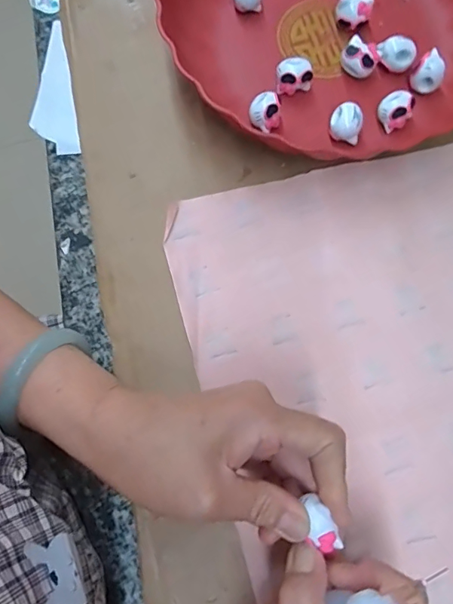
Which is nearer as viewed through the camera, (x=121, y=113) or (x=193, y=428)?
(x=193, y=428)

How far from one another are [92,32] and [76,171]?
0.114 meters

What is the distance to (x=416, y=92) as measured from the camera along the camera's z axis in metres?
0.327

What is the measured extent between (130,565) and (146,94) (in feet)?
1.058

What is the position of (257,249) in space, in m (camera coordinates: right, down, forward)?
(0.021, -0.037, 0.307)

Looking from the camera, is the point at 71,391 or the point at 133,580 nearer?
the point at 71,391

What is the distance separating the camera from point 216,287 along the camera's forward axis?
30.2 centimetres

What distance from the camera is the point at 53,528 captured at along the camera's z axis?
205mm

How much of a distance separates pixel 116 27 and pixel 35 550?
35.3 cm

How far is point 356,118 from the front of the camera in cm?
30.7

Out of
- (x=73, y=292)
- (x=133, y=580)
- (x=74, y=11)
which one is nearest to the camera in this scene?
(x=133, y=580)

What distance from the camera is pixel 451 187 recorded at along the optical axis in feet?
1.040

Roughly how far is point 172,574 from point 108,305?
0.170m

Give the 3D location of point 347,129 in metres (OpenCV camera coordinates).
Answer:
(0.085, -0.121, 0.309)

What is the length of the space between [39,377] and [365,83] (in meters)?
0.306

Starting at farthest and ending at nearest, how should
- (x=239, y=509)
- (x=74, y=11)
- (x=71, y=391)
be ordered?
(x=74, y=11)
(x=71, y=391)
(x=239, y=509)

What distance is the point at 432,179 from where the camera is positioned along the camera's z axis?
0.318 m

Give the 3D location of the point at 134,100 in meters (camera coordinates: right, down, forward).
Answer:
(-0.069, -0.151, 0.332)

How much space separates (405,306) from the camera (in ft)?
0.983

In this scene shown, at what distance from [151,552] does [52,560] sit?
3.47 inches

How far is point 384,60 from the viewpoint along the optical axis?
324mm

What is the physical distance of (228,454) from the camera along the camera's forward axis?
20.6cm
